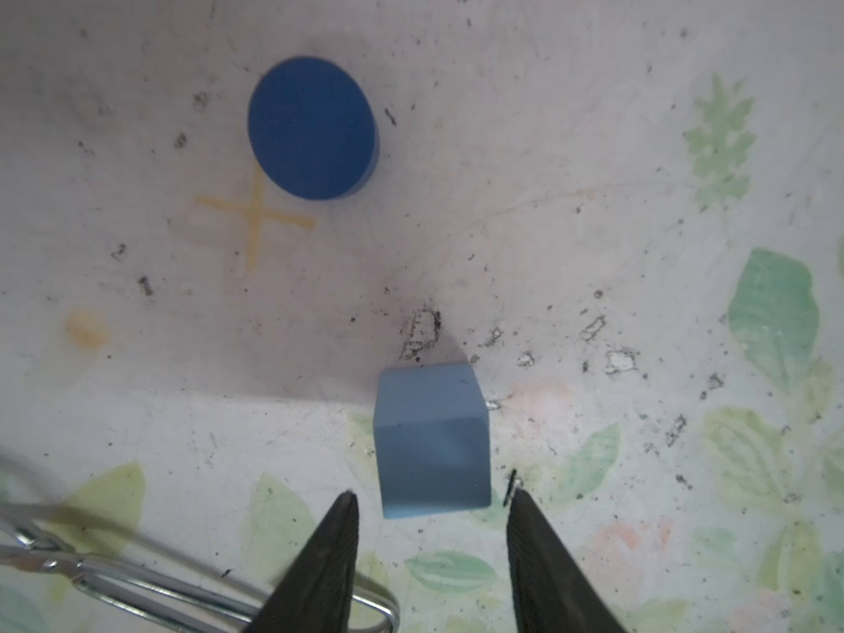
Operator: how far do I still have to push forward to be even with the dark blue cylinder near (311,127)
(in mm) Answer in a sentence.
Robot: In the gripper's forward direction, the gap from the tips to the dark blue cylinder near (311,127) measures 35 mm.
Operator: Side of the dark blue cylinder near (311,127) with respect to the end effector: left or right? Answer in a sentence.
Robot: Horizontally, the dark blue cylinder near (311,127) is offset from the gripper to the left.
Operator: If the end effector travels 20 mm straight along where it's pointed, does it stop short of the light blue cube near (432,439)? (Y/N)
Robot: N.
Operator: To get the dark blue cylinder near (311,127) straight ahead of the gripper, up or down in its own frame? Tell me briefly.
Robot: Move the gripper up.
